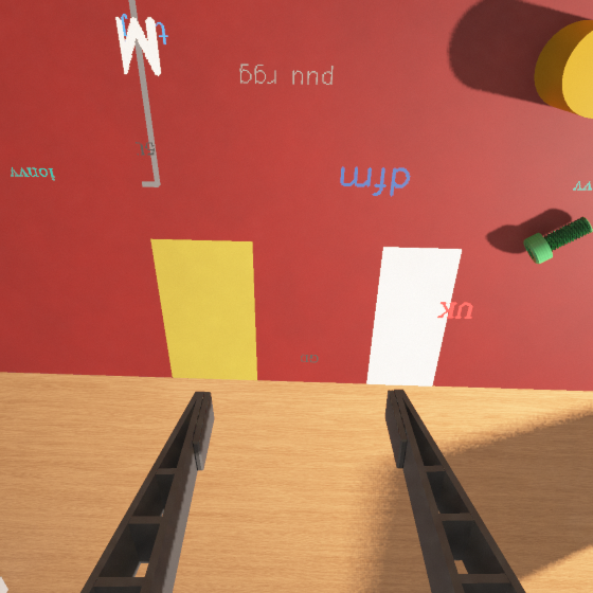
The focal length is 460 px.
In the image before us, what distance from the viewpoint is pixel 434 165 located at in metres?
0.236

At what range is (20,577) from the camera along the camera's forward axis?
1648 millimetres

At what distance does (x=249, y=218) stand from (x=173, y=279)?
0.062 metres

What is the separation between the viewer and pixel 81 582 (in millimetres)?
1654

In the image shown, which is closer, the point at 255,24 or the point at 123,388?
the point at 255,24

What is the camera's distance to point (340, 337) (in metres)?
0.293

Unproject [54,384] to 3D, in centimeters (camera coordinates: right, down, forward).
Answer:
(-62.1, 22.7, 117.3)

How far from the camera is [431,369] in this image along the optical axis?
304 millimetres

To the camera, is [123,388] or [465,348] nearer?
[465,348]

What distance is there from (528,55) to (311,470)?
1259 millimetres

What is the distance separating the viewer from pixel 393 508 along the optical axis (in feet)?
4.546

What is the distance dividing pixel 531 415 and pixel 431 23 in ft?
3.917

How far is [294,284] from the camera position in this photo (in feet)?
0.900

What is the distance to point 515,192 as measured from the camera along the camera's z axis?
24.2 centimetres

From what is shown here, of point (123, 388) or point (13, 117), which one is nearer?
point (13, 117)

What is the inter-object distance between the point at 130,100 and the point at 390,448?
3.934ft

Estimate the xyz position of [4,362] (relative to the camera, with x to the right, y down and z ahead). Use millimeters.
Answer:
(-199, 45, 312)
